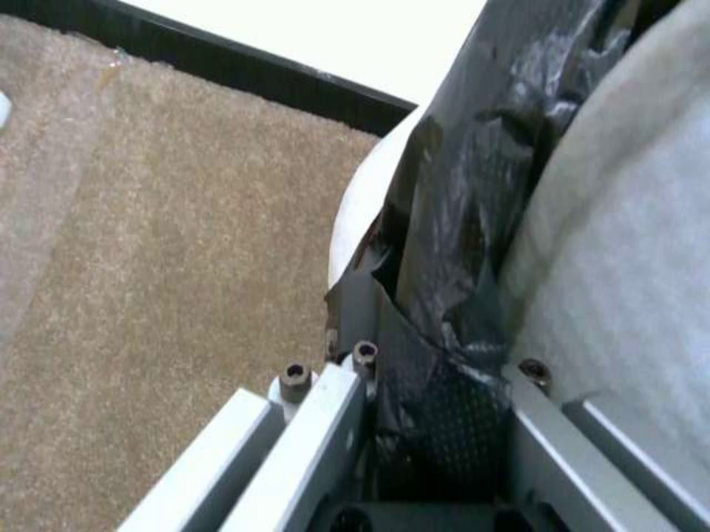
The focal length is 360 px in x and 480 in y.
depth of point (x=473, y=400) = 8 centimeters
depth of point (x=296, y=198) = 43 centimeters
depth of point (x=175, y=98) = 42 centimeters
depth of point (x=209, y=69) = 43 centimeters
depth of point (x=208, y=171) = 41 centimeters
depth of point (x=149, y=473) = 31 centimeters
